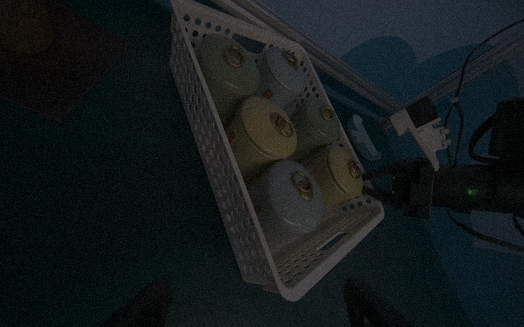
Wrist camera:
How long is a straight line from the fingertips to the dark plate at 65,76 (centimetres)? about 26.8 centimetres
